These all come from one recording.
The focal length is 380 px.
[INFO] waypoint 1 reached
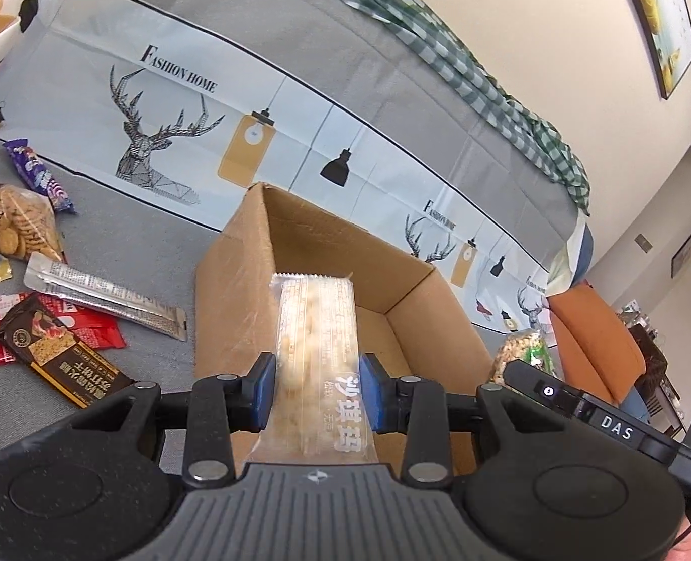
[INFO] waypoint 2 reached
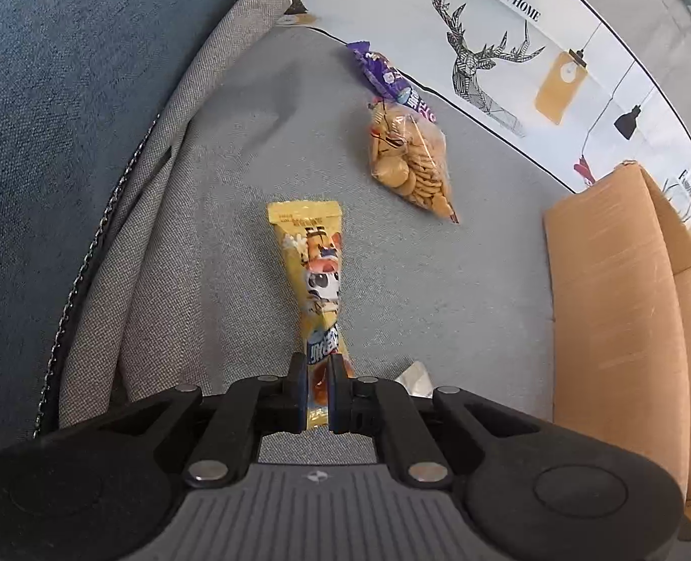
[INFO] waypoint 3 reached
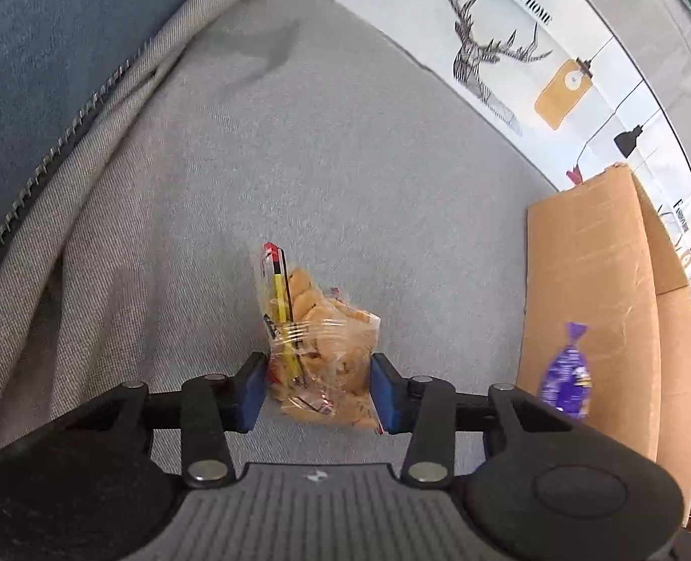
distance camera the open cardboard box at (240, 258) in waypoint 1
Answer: By my estimate, the open cardboard box at (240, 258) in waypoint 1 is 29.8 cm from the camera.
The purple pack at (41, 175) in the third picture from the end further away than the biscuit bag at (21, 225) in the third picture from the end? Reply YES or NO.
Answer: YES.
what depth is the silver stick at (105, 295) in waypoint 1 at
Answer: Measured from the camera, the silver stick at (105, 295) in waypoint 1 is 26.9 cm away.
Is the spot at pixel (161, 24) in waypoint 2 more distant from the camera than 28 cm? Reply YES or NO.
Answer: NO.
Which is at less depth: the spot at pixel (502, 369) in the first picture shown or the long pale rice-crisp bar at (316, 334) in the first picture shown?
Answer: Comparing how far the spot at pixel (502, 369) in the first picture shown and the long pale rice-crisp bar at (316, 334) in the first picture shown are from the camera, the nearer is the long pale rice-crisp bar at (316, 334) in the first picture shown.
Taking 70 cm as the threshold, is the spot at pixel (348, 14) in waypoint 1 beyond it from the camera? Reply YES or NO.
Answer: NO.
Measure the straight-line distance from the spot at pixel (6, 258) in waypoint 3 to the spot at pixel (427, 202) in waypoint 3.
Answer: From the spot at pixel (6, 258) in waypoint 3 to the spot at pixel (427, 202) in waypoint 3 it is 27.7 cm.
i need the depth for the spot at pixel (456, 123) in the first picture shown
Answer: The estimated depth of the spot at pixel (456, 123) in the first picture shown from the camera is 72.3 cm.
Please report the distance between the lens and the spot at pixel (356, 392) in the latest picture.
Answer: The distance between the lens and the spot at pixel (356, 392) in the latest picture is 14.0 cm.
